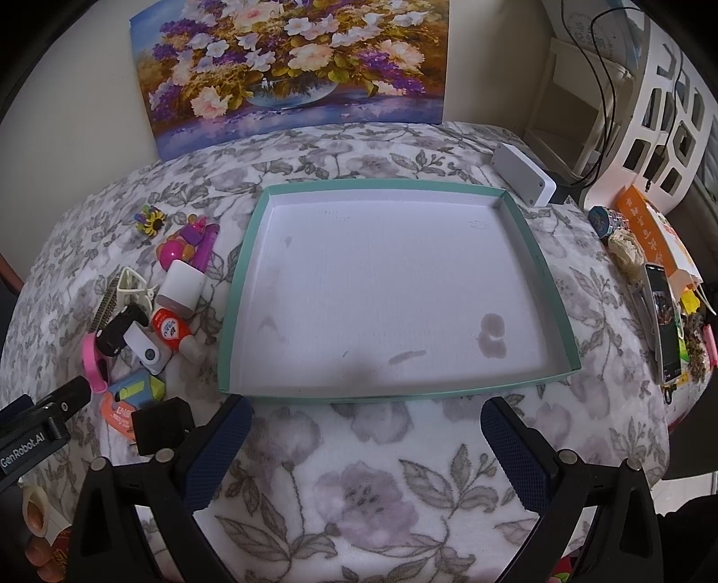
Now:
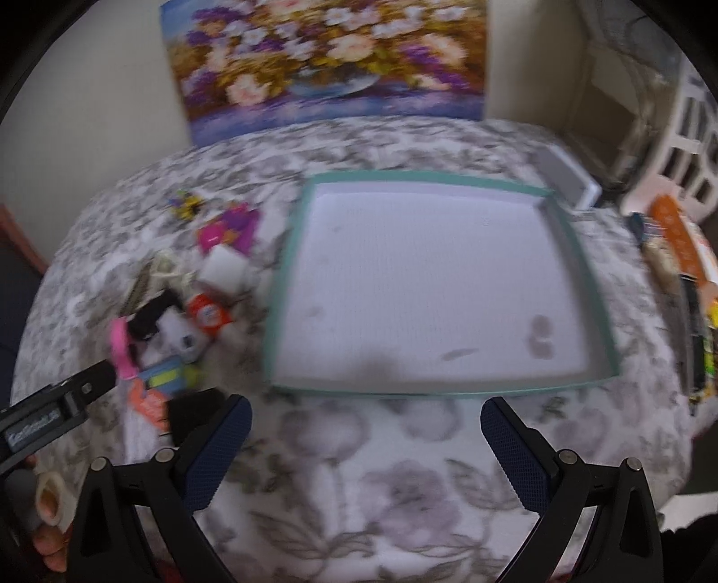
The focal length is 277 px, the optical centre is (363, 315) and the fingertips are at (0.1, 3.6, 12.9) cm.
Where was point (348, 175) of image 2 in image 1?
[301, 185]
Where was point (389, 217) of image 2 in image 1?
[340, 225]
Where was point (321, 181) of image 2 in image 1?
[275, 193]
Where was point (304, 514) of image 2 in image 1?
[266, 518]
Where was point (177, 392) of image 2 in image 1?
[143, 403]
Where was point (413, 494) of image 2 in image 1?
[368, 495]
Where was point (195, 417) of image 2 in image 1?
[163, 426]
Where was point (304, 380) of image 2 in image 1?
[259, 388]
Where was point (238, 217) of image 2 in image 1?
[196, 231]
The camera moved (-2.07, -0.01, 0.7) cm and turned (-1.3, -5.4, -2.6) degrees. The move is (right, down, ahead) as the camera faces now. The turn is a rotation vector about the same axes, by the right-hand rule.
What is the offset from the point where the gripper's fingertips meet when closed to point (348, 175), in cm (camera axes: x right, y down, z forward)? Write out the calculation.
Same point in image 1: (301, 185)
Lens distortion: too large to triangulate
Depth by eye: about 27.2 cm
Right of the camera: about -1.7 cm
Down from the camera: about -15.3 cm
From the fingertips = (right, down, depth) - fingertips = (-1.7, -15.3, 27.2) - (0.1, 3.6, 12.9) = (-1.8, -18.9, 14.3) cm
Between the fingers? no
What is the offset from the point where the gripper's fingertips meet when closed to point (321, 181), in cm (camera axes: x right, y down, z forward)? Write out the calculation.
Same point in image 1: (275, 193)
Lens distortion: too large to triangulate
Depth by eye: about 27.8 cm
Right of the camera: about -4.7 cm
Down from the camera: about -14.9 cm
From the fingertips = (right, down, depth) - fingertips = (-4.7, -14.9, 27.8) - (0.1, 3.6, 12.9) = (-4.8, -18.5, 14.9) cm
Between the fingers? no
